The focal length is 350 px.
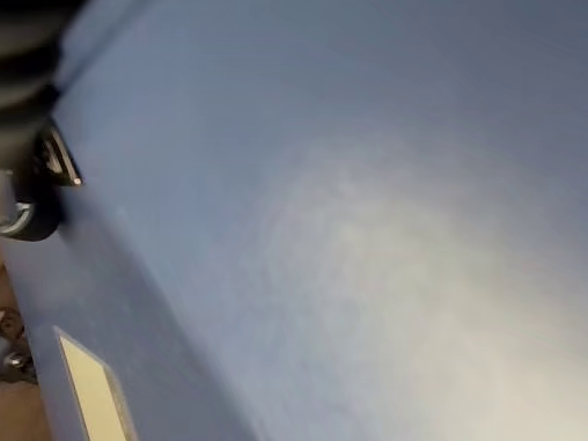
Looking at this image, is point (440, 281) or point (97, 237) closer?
point (440, 281)

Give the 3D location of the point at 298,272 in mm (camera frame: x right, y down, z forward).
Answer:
(1, 11, 73)

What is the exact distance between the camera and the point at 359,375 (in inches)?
2.86

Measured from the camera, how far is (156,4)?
0.06 metres

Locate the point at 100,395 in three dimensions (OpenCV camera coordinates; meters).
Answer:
(-0.062, 0.056, 0.105)

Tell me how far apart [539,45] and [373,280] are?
4.6cm

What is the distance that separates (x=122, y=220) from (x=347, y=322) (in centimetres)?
5.5

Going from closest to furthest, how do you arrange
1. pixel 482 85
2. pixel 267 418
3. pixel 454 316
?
pixel 482 85 < pixel 454 316 < pixel 267 418

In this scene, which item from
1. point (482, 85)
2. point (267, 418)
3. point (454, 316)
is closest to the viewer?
point (482, 85)

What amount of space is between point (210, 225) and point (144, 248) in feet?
0.07

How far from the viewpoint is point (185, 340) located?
2.88 inches

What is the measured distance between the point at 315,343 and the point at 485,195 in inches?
2.01

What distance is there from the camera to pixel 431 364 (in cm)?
6.2

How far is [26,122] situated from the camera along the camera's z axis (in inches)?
2.69

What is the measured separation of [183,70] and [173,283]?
4.1 centimetres

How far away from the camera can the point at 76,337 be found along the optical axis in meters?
0.11

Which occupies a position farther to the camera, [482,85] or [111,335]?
[111,335]

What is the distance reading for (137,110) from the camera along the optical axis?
6.8 centimetres

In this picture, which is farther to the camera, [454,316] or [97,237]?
[97,237]

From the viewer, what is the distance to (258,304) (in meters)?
0.06

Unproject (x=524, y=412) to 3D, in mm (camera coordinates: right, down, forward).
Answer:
(36, 30, 54)

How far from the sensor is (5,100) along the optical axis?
61 mm

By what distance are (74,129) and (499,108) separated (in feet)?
0.26
